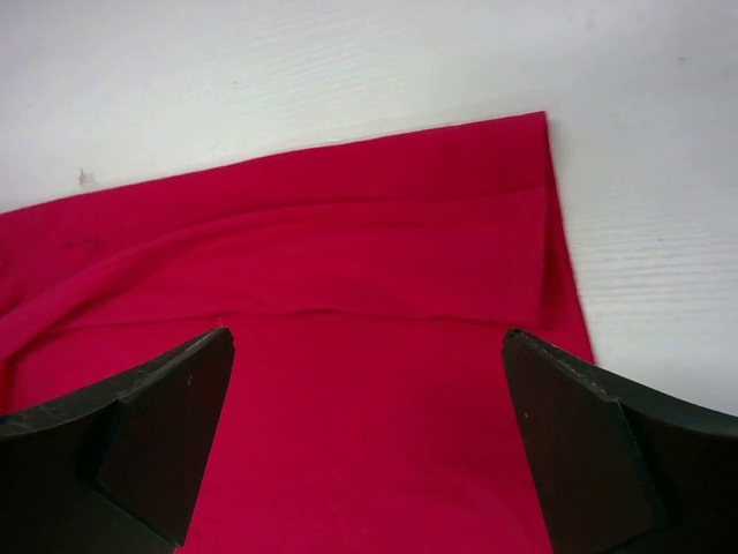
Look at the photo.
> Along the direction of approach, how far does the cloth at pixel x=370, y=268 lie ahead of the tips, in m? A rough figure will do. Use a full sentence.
For the fingertips to be even with the cloth at pixel x=370, y=268, the arm must advance 0.09 metres.
